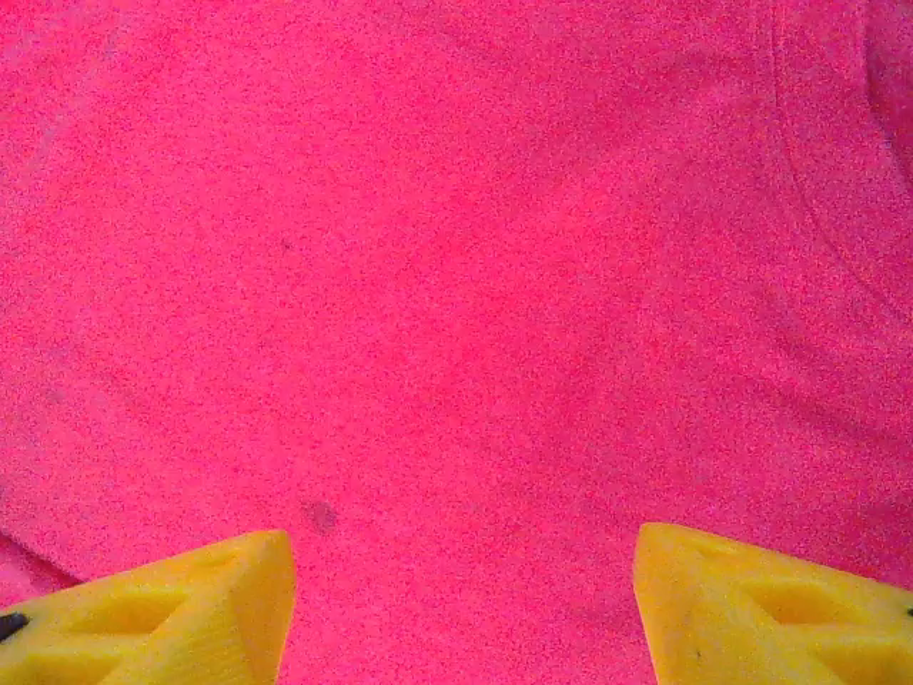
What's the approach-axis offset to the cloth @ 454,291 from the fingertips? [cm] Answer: 11.2
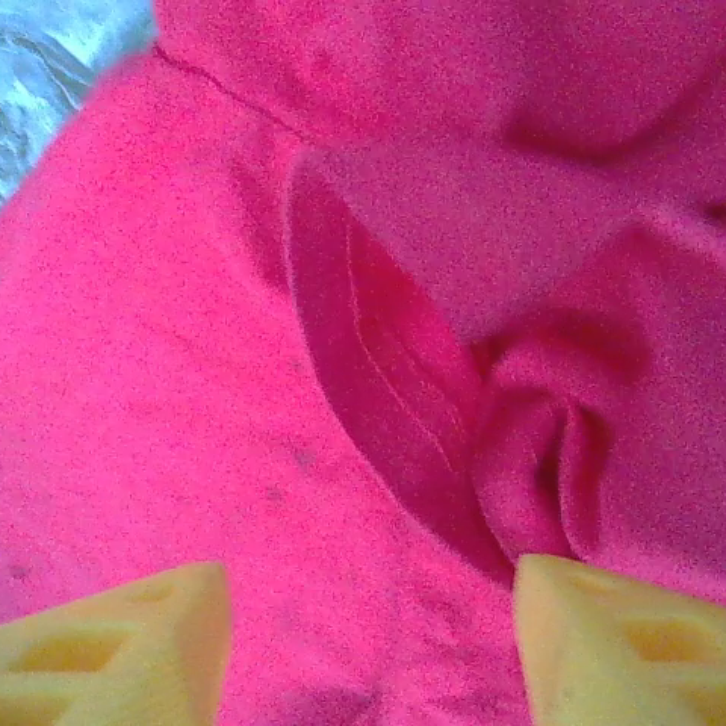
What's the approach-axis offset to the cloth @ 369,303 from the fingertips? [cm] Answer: 6.2
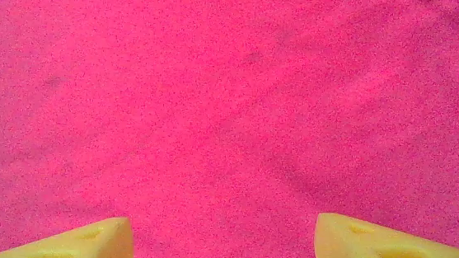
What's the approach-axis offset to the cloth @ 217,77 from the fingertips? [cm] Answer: 13.3
